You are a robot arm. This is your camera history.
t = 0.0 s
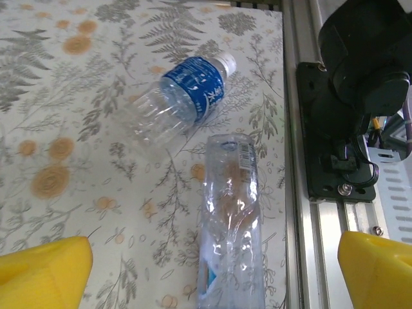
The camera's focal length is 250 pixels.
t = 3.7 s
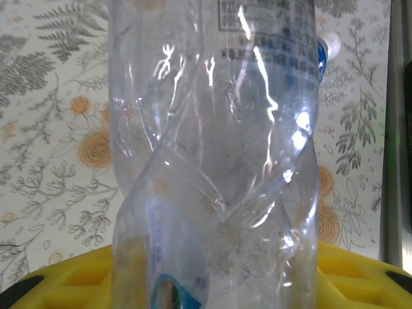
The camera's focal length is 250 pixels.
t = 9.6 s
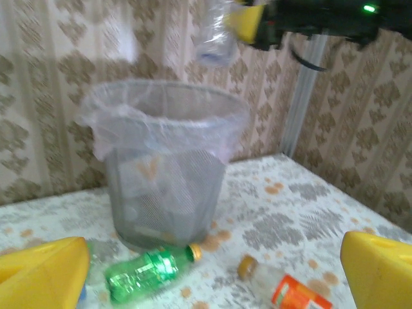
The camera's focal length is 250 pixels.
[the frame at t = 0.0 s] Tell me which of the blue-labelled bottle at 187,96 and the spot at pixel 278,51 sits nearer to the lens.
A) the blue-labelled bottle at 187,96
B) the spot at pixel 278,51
A
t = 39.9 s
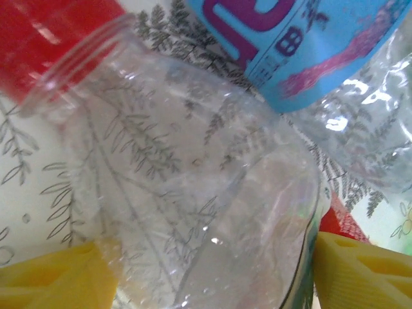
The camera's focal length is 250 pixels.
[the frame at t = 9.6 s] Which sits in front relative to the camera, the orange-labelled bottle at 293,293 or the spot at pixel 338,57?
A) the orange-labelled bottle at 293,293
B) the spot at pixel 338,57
A
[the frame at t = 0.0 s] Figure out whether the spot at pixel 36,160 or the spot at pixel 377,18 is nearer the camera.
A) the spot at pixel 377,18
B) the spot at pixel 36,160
A
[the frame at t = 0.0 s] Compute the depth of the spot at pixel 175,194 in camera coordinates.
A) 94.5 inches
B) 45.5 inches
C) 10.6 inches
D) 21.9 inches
C
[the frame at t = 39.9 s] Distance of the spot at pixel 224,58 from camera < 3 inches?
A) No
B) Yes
A
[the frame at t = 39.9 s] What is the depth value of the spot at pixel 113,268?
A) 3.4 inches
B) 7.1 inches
A
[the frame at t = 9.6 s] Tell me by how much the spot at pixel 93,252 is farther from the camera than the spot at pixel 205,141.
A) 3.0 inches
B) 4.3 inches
B
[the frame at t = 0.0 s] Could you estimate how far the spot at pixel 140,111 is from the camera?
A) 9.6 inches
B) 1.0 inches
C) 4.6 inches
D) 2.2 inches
A
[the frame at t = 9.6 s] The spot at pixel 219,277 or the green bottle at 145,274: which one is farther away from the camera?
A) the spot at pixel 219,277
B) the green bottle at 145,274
A
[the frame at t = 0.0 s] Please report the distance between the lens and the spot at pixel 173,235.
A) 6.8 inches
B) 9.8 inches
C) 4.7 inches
B
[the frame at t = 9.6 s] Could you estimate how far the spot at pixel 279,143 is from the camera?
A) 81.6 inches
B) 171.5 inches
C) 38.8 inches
C
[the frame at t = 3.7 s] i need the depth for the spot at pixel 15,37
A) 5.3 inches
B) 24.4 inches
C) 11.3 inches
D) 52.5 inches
C
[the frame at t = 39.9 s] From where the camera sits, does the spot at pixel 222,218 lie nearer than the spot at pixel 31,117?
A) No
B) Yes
A
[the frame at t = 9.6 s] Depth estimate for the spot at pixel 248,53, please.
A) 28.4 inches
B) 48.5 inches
A
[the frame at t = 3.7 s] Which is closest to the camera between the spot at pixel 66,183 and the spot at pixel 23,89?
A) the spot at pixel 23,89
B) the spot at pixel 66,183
B
